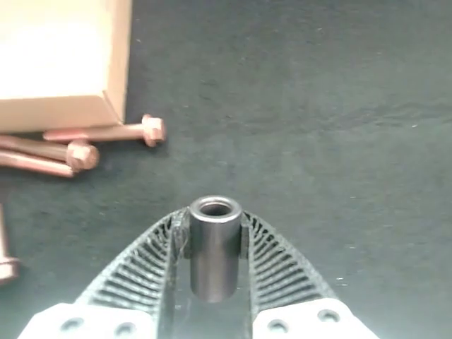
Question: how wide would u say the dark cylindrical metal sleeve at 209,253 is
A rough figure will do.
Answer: About 2 cm

